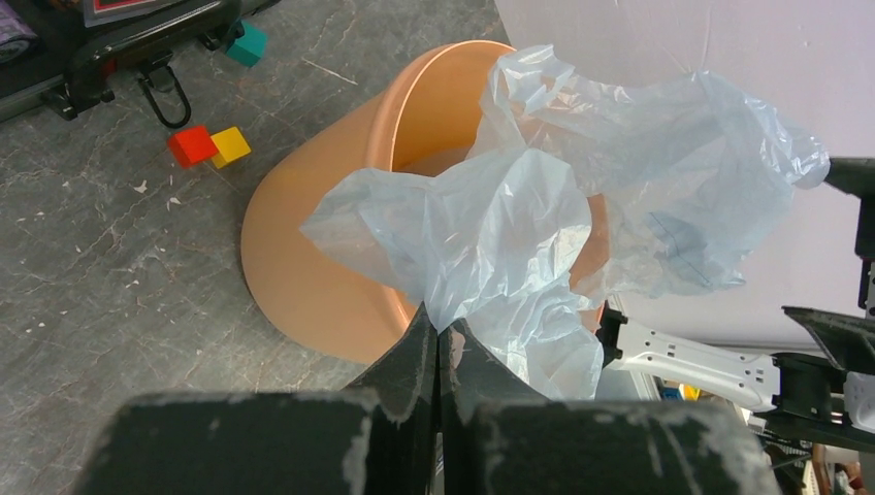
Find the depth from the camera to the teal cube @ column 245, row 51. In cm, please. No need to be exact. Roughly 40 cm from the viewpoint.
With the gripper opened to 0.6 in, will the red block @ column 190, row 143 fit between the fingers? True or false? false
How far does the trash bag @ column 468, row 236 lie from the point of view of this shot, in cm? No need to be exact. Estimated at 14 cm.
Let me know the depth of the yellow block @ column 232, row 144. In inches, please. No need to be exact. The yellow block @ column 232, row 144 sits about 15 in away.
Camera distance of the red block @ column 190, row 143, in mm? Somewhere near 360 mm.
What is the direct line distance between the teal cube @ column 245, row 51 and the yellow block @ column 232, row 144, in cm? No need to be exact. roughly 9 cm
